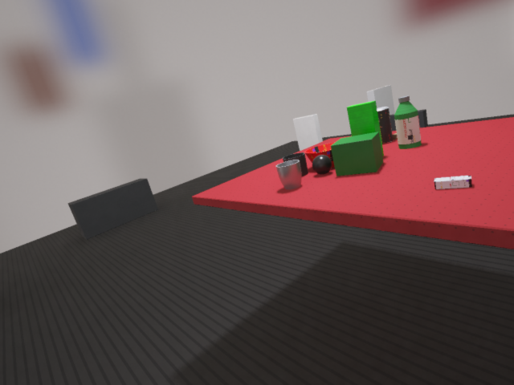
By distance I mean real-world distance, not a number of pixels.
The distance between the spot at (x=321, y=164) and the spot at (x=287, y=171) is 4.7 inches.
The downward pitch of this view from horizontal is 15°.
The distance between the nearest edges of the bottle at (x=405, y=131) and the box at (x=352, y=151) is 5.3 inches.
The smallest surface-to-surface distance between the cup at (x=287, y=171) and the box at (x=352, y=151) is 3.5 inches.
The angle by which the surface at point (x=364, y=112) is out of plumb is 0°.
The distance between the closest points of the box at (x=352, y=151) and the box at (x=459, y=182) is 7.7 inches.
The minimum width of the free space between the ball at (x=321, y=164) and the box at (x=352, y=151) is 0.8 inches.
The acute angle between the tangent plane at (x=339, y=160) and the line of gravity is 0°.
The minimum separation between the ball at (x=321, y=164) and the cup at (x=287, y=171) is 2.2 inches.
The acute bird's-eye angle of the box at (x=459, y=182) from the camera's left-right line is 31°.
